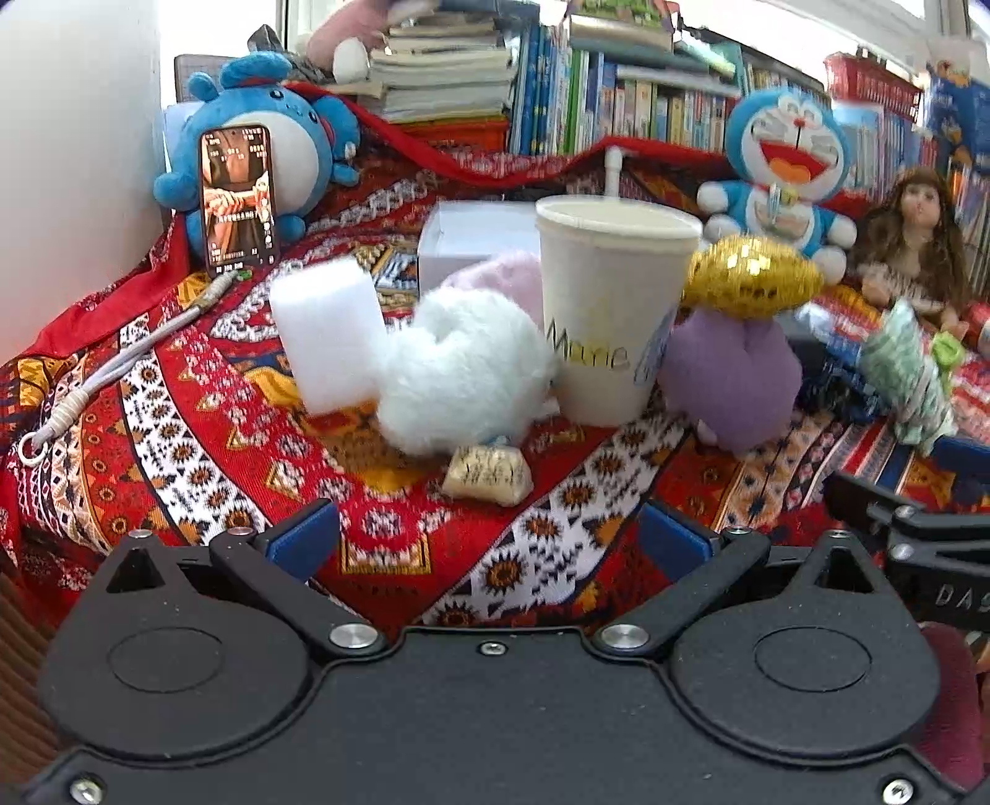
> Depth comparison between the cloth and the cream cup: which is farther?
cream cup
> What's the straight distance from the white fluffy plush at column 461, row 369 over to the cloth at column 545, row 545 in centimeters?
8
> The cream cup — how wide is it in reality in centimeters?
6
